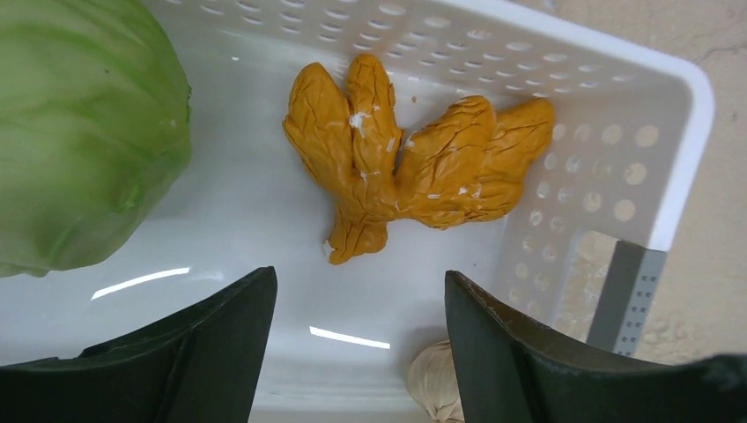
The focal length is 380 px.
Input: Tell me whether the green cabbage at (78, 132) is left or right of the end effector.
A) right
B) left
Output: B
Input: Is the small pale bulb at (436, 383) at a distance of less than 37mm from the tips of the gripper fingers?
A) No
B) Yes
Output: A
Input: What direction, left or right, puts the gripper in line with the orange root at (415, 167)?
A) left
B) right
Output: B
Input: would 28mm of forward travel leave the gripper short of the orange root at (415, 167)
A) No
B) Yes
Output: B
